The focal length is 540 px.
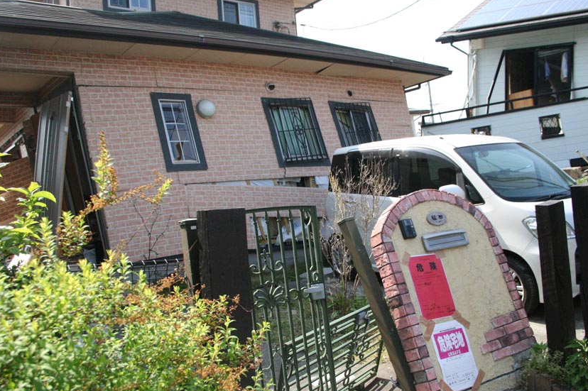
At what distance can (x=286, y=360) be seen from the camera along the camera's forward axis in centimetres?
334

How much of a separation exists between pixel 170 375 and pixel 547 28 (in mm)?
16554

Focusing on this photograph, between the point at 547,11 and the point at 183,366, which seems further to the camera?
the point at 547,11

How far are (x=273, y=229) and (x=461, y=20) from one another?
11777mm

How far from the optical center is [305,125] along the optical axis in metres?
10.9

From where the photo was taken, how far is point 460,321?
407 centimetres

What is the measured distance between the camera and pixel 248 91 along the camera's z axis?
10185 mm

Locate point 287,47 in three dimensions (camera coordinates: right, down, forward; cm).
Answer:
(-12, -273, 995)

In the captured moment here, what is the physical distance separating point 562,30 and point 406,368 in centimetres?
1549

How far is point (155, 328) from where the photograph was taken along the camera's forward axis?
1.94 m

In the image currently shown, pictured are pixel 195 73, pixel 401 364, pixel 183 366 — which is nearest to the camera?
pixel 183 366

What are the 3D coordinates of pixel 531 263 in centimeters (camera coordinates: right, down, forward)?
(252, 72, 565)

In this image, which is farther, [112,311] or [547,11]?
[547,11]

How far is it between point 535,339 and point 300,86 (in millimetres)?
7762

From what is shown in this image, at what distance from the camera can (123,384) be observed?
172 centimetres

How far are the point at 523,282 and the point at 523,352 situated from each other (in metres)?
1.66

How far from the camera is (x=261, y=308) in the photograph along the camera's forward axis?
3.26 m

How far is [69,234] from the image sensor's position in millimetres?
2498

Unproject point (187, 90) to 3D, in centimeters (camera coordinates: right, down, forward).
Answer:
(-184, -182, 934)

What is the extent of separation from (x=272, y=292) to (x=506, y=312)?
222cm

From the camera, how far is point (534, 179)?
651 cm

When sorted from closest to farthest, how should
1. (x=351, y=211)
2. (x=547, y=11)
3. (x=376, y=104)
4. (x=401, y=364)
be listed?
(x=401, y=364), (x=351, y=211), (x=376, y=104), (x=547, y=11)
